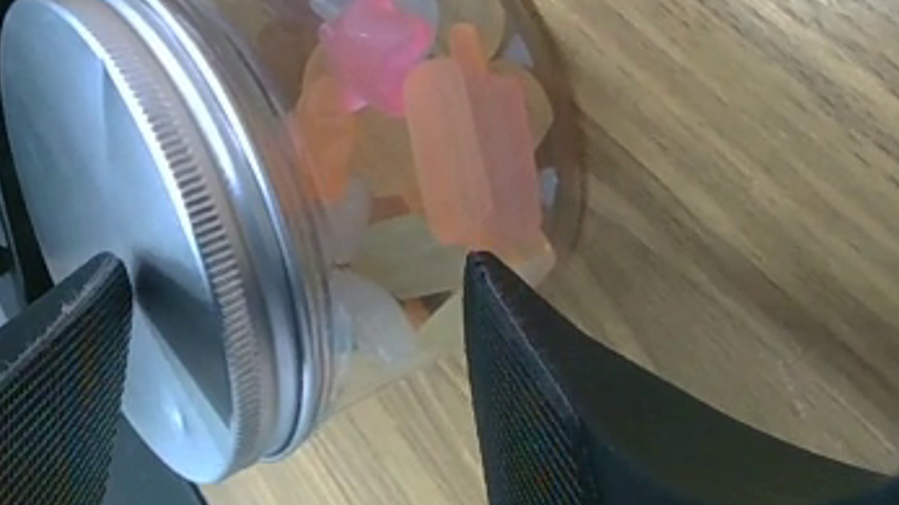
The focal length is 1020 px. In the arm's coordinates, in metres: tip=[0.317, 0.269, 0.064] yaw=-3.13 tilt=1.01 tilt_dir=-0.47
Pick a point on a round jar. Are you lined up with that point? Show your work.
Round jar: pixel (288, 125)
Going straight down, the gripper lands at: (292, 272)
Error right in the picture ≈ 0.003 m
Error up in the picture ≈ 0.026 m
Picture right, in the arm's axes = (cos(yaw), sin(yaw)) = (cos(-3.13), sin(-3.13)) = (-1.000, -0.012)
Picture up, in the arm's axes = (-sin(yaw), cos(yaw)) = (0.012, -1.000)
Move = error right · picture right + error up · picture up = 0.003 · (-1.000, -0.012) + 0.026 · (0.012, -1.000) = (-0.003, -0.026) m
Goal = tip + move = (0.317, 0.269) + (-0.003, -0.026) = (0.314, 0.243) m
Distance to move = √((-0.003)² + (-0.026)²) = 0.026 m
Lined up (within 0.02 m)? 0.026 ≥ 0.02, so no
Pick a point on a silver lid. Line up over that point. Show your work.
Silver lid: pixel (138, 164)
Going straight down, the gripper lands at: (292, 272)
Error right in the picture ≈ -0.007 m
Error up in the picture ≈ 0.021 m
Picture right, in the arm's axes = (cos(yaw), sin(yaw)) = (cos(-3.13), sin(-3.13)) = (-1.000, -0.012)
Picture up, in the arm's axes = (-sin(yaw), cos(yaw)) = (0.012, -1.000)
Move = error right · picture right + error up · picture up = -0.007 · (-1.000, -0.012) + 0.021 · (0.012, -1.000) = (0.007, -0.021) m
Goal = tip + move = (0.317, 0.269) + (0.007, -0.021) = (0.324, 0.248) m
Distance to move = √(0.007² + (-0.021)²) = 0.022 m
Lined up already (within 0.02 m)? 0.022 ≥ 0.02, so no
